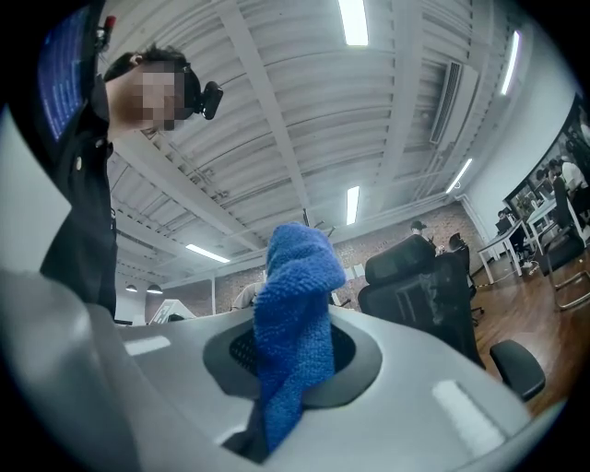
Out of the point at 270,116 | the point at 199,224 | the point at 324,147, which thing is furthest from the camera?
the point at 199,224

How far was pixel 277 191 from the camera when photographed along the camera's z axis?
2.330 m

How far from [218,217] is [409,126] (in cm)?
323.4

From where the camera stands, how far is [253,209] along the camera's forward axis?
2610mm

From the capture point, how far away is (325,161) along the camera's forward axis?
1.974 m

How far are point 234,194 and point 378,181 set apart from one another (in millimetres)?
2698

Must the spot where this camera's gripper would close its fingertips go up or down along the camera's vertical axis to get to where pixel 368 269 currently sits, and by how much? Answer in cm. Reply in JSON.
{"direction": "down", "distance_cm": 12.8}

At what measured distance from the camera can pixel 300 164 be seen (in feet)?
6.405

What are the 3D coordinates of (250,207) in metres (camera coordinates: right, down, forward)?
(-0.874, -0.508, 2.534)

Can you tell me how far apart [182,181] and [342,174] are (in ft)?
8.157

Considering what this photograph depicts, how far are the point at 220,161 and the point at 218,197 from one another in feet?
2.319

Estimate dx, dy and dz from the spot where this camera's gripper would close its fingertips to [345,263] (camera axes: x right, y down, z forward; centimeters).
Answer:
(118.4, 63.6, 313.4)

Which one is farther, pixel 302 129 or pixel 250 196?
pixel 250 196

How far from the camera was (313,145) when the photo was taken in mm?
1703

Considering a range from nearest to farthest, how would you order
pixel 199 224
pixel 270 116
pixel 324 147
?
pixel 270 116 → pixel 324 147 → pixel 199 224

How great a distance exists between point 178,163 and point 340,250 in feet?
11.834

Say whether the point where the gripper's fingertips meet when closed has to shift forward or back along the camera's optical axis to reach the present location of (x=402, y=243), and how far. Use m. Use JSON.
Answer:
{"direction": "forward", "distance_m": 0.490}

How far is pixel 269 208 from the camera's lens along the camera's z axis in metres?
2.685

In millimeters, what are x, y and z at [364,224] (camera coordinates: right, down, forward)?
(1653, -251, 3195)

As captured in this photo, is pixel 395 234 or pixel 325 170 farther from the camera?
pixel 395 234

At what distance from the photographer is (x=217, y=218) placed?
221.3cm

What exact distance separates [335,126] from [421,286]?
1.913m

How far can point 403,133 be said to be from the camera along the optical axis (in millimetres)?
1398

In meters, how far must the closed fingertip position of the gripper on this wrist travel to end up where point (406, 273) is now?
0.682

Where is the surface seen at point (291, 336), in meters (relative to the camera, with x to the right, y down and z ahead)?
(-0.002, 0.051, 0.061)

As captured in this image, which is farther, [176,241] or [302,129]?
[176,241]

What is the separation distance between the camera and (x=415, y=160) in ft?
6.630
